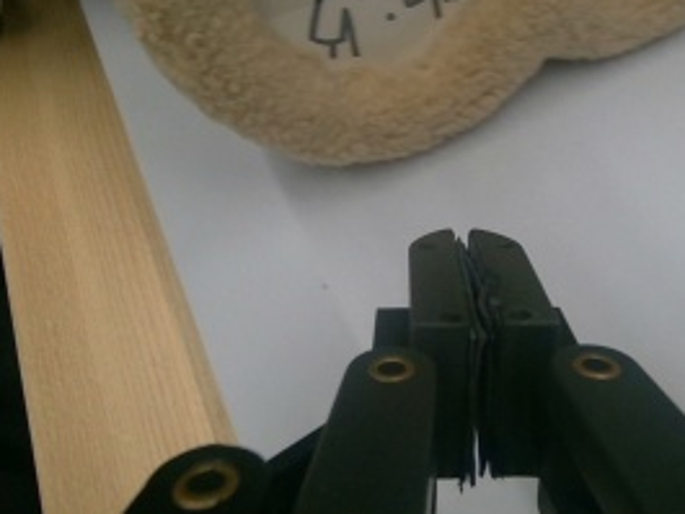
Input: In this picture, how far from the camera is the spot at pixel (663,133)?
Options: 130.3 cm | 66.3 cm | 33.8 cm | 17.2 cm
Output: 17.2 cm
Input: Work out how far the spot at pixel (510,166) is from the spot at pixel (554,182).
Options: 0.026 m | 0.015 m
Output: 0.015 m
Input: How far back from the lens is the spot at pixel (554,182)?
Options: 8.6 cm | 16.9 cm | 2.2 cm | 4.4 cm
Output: 16.9 cm
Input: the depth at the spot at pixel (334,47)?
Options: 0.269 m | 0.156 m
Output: 0.156 m
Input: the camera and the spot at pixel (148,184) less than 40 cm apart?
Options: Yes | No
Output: Yes
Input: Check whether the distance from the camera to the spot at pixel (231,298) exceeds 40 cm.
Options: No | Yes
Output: No
